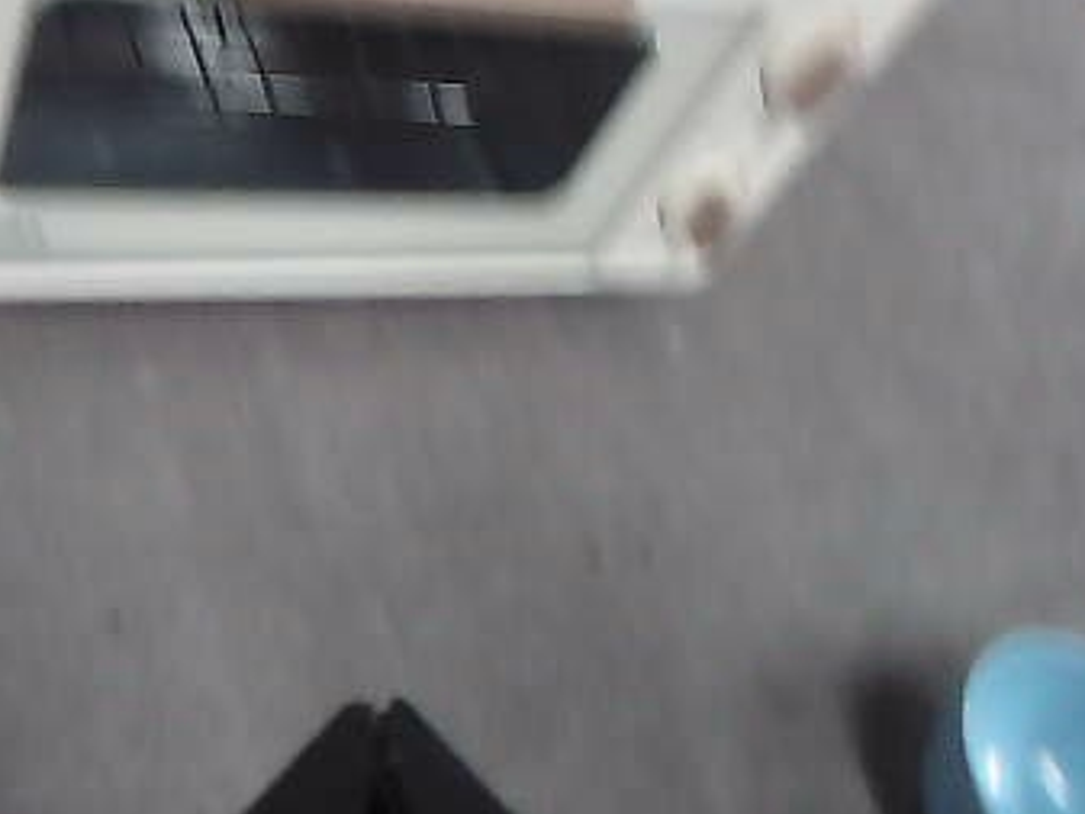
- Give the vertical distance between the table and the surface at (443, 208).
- ~61mm
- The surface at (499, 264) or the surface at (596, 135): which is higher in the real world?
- the surface at (596, 135)
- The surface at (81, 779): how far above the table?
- ~0mm
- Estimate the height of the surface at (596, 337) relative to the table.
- ~0mm
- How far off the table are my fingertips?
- ~307mm
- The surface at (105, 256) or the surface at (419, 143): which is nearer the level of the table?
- the surface at (105, 256)
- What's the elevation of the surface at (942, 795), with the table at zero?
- ~28mm
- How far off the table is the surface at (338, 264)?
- ~30mm
